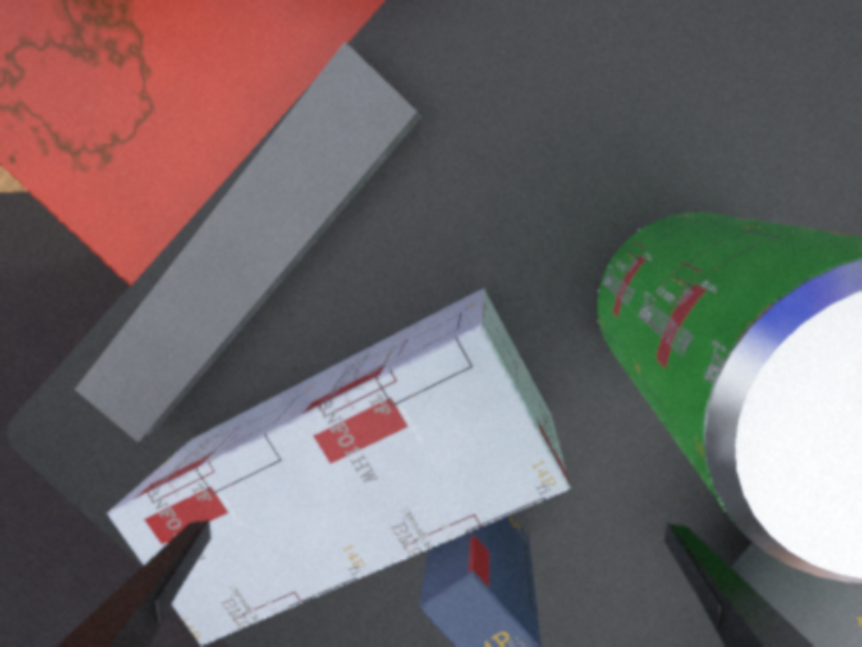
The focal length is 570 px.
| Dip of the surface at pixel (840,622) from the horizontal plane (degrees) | 29 |
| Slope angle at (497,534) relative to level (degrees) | 90 |
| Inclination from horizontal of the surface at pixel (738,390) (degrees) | 44 |
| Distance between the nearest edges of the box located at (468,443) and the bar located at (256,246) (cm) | 1.5 |
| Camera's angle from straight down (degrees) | 15 |
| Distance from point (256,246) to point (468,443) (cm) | 10.8 |
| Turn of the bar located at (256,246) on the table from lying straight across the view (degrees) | 48 |
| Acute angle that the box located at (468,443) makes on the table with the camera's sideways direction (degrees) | 29 |
